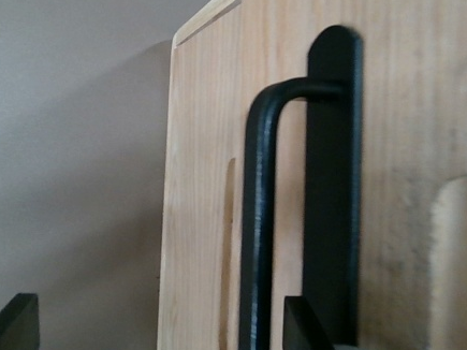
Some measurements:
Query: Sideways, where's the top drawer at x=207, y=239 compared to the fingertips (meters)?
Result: 0.026 m to the right, roughly.
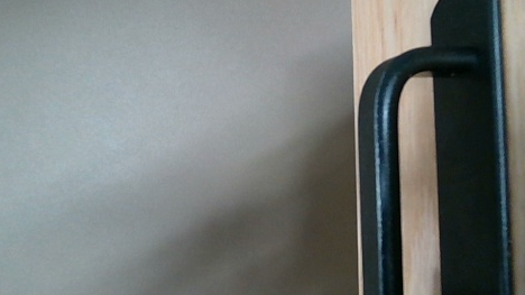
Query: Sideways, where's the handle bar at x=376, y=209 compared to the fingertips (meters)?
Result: 0.037 m to the right, roughly.
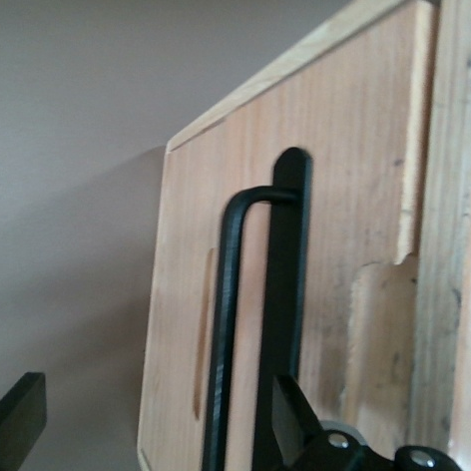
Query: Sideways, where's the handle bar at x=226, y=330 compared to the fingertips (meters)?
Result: 0.030 m to the right, roughly.
